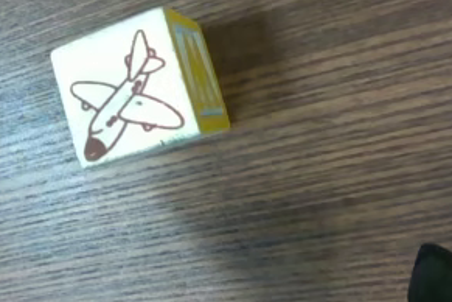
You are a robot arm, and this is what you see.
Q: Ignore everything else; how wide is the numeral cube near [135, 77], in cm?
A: Maybe 3.9 cm.
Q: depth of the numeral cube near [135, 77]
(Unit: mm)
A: The numeral cube near [135, 77] sits about 113 mm away.
